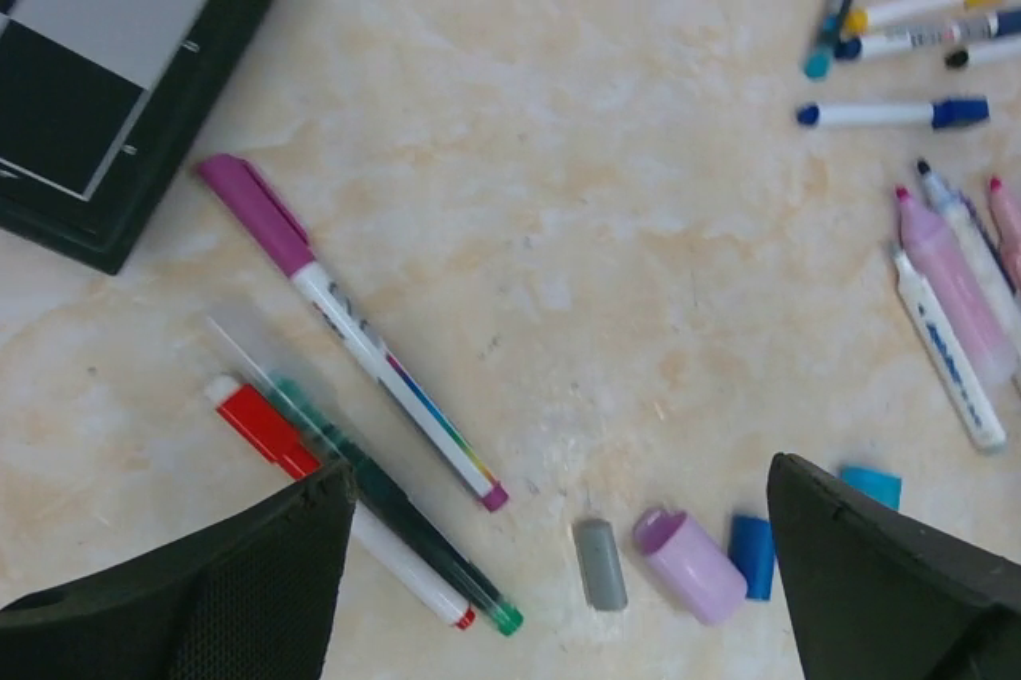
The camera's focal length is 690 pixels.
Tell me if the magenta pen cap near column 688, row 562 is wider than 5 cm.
No
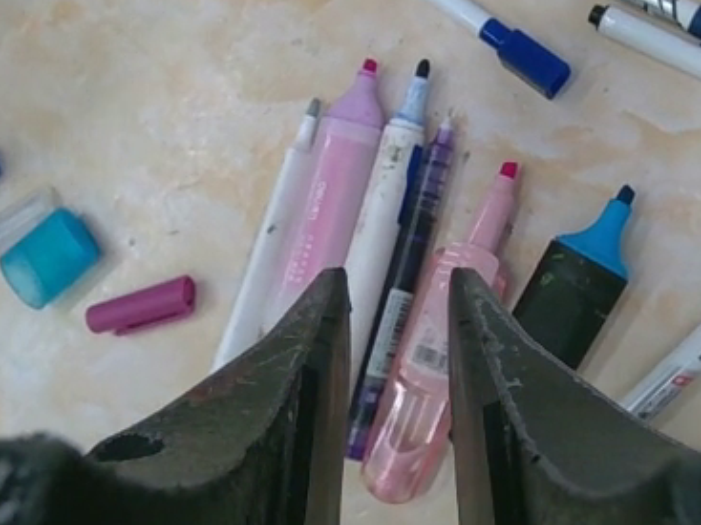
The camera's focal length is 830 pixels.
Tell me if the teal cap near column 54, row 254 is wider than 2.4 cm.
Yes
